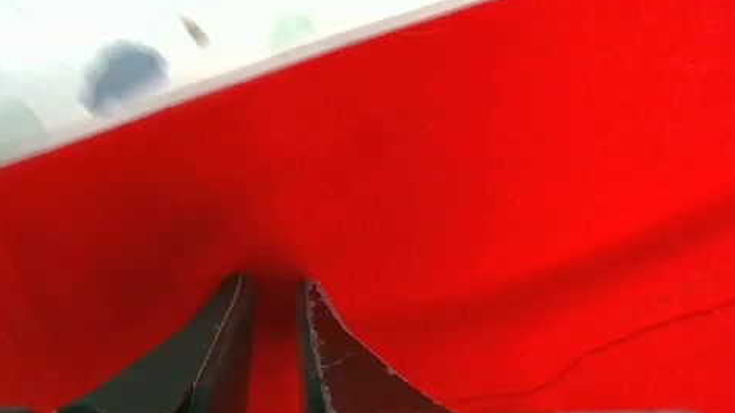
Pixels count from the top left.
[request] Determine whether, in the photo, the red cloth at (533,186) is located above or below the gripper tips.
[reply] Above.
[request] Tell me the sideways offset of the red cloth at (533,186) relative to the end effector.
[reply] Right: 6.6 centimetres.
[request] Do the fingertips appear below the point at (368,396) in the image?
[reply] No.
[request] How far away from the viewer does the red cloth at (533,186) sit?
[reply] 15.3 centimetres.
